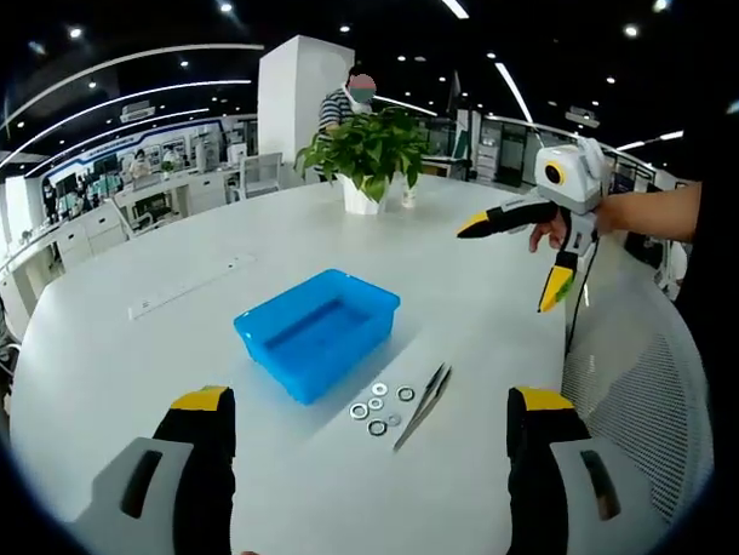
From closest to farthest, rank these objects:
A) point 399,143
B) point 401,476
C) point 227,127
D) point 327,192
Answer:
point 401,476 < point 399,143 < point 327,192 < point 227,127

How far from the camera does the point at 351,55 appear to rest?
2.725 meters

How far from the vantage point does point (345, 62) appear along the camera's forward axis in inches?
107.03

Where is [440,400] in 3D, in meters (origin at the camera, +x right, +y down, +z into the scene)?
(0.074, 0.128, 0.237)

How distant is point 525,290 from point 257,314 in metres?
0.455

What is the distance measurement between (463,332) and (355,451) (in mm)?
214

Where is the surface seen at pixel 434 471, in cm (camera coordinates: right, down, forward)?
(5.6, 16.8, 16.9)

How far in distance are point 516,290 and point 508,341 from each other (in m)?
0.157

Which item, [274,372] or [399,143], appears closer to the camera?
[274,372]

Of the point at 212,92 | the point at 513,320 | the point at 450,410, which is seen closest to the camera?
the point at 450,410

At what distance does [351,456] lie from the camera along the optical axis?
7.25 inches

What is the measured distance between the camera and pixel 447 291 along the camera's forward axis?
41.9 centimetres

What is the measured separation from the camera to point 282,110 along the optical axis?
2.655 meters

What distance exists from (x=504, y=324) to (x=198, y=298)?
1.646 feet

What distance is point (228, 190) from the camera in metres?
2.307

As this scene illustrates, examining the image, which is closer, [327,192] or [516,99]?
[327,192]

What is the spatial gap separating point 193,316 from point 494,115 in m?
6.587

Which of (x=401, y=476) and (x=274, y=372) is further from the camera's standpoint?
(x=274, y=372)

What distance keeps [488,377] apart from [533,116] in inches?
249.26

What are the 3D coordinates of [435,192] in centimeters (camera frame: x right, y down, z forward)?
(33.2, -43.0, 121.0)

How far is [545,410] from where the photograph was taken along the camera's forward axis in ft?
0.243

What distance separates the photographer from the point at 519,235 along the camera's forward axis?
70.0 cm

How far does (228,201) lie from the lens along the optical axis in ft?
7.590
